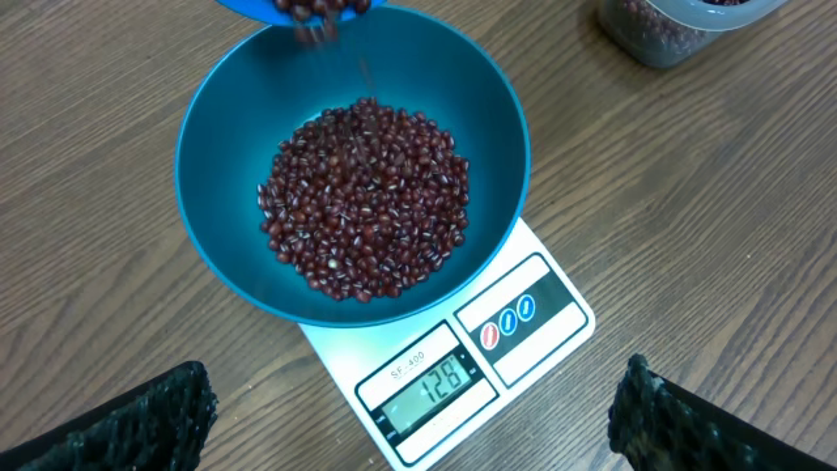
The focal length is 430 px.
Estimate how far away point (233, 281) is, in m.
0.183
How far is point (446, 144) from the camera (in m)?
0.259
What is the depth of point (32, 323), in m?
0.277
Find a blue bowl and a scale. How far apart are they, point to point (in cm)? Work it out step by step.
Blue bowl: pixel (277, 80), depth ≈ 24.2 cm
Scale: pixel (428, 370), depth ≈ 25.3 cm
Difference in the image plane ≈ 19.0 cm
Depth difference = 25.3 - 24.2 = 1.1 cm
Straight-line distance = √(difference in the image plane² + depth difference²) = √(19.0² + 1.1²) = 19.0 cm
